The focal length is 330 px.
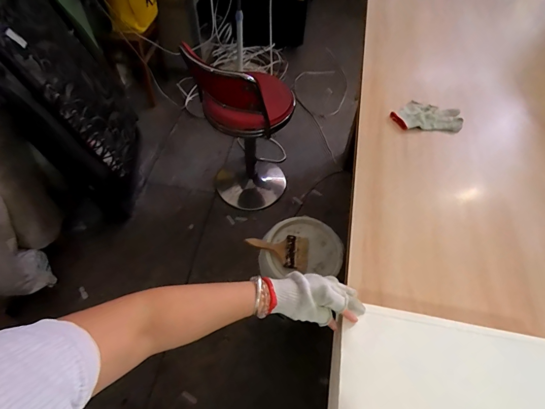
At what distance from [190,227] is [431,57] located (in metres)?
1.211

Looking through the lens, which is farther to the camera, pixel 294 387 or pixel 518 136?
pixel 294 387

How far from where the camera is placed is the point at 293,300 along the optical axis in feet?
1.587

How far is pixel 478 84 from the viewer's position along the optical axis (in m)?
1.050

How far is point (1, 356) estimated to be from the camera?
22.1 cm

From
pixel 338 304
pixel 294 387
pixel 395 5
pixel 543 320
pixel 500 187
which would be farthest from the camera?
pixel 395 5

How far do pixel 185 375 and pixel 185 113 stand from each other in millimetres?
1512

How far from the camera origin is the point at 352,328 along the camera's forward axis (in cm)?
50.8

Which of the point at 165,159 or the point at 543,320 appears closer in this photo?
the point at 543,320

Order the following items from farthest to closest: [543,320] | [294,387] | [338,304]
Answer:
[294,387]
[543,320]
[338,304]

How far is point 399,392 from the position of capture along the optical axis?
1.539 ft

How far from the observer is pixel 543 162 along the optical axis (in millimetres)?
816

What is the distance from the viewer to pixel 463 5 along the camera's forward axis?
143.6 cm

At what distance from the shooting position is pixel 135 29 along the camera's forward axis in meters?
1.748

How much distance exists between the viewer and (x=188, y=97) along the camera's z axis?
2.040 metres

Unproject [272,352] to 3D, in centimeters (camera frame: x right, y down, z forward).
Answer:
(0.1, 54.1, 120.1)

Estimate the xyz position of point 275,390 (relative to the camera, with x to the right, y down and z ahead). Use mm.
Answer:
(10, 653, 1153)

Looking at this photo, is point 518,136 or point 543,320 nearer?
point 543,320

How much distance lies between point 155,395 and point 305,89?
187.9 centimetres

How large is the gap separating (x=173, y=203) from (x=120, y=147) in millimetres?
395

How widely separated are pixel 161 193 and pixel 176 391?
940mm

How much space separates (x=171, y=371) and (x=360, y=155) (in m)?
1.034

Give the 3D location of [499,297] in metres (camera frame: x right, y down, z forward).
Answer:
(0.430, 0.177, 0.622)
